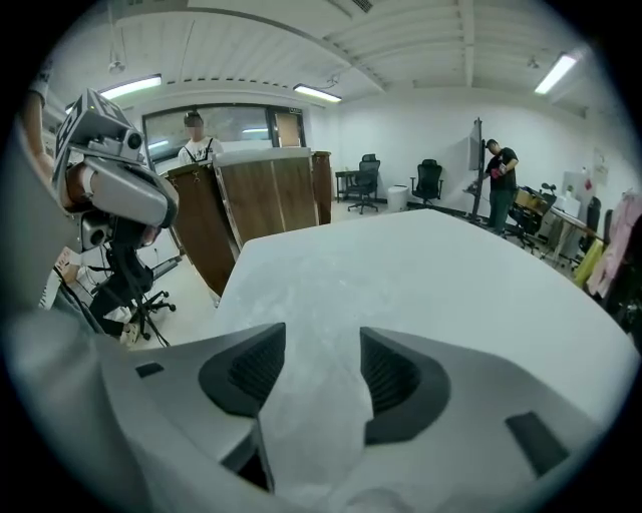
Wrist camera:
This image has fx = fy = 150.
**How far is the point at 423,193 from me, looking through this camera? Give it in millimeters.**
The depth is 2563 millimeters.

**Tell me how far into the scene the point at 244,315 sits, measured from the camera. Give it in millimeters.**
Close to 180 millimeters.

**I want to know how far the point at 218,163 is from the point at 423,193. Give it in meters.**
Around 3.283 meters.

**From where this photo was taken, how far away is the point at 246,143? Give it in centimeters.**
Estimated at 258.3 centimeters.

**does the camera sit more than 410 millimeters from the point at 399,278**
No

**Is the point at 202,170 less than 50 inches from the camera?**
Yes

